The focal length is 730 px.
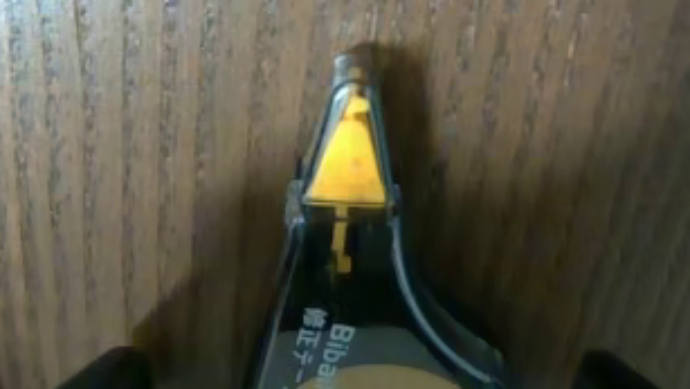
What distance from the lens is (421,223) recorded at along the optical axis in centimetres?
8.9

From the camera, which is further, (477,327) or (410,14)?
(477,327)

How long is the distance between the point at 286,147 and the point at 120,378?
1.30 inches

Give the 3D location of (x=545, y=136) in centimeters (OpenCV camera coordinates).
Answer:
(2.3, -0.7, 8.3)

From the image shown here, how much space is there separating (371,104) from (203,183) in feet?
0.078

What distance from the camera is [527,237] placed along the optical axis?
0.090m

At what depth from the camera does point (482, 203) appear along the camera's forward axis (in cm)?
8.8

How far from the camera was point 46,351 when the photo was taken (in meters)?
0.100

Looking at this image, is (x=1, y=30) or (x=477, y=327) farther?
(x=477, y=327)

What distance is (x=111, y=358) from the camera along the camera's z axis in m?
0.090

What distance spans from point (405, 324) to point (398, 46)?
0.030 meters

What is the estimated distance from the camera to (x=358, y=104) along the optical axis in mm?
74

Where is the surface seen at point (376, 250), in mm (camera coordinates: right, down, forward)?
(3, 6, 77)

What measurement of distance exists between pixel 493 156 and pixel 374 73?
0.058 feet

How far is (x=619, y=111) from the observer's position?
81 millimetres

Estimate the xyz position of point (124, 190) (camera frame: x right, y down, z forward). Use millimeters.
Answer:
(-26, -1, 87)

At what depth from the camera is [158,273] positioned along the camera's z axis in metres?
0.093

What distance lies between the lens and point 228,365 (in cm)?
10.1
